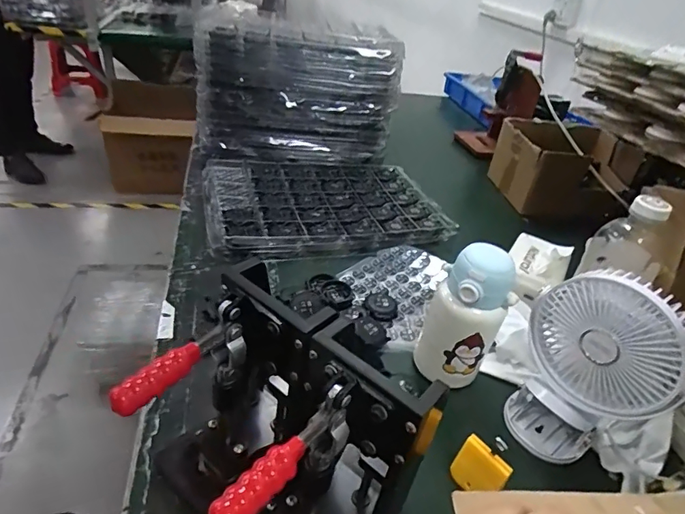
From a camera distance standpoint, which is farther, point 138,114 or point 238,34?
point 138,114

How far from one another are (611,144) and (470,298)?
2.875 ft

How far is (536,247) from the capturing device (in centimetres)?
76.0

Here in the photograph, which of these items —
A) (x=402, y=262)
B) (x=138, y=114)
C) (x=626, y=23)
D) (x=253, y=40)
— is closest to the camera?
(x=402, y=262)

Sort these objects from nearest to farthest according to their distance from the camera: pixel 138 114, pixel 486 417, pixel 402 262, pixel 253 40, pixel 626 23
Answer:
pixel 486 417 → pixel 402 262 → pixel 253 40 → pixel 626 23 → pixel 138 114

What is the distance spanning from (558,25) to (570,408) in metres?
1.51

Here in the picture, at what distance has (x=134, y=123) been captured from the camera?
6.866 feet

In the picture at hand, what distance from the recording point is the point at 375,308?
65.7cm

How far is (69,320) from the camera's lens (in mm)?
1490

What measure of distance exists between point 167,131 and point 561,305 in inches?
78.85

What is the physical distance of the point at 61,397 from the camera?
1.39 meters

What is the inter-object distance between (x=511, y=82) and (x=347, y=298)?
0.93m

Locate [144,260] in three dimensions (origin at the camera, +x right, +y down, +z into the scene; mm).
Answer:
(-816, 12, 1878)

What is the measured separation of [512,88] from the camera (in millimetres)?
1273

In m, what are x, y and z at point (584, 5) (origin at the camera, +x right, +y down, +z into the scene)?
(0.787, -0.819, 1.486)

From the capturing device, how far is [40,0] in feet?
6.83

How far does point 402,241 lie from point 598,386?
0.40 metres

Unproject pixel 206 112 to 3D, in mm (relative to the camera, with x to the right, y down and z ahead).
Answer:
(-306, -325, 1028)

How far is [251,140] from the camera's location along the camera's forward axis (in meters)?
1.05

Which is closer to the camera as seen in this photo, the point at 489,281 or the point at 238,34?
the point at 489,281

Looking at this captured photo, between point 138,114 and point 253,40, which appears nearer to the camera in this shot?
point 253,40

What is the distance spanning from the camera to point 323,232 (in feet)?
2.65

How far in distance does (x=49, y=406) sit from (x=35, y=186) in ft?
4.86
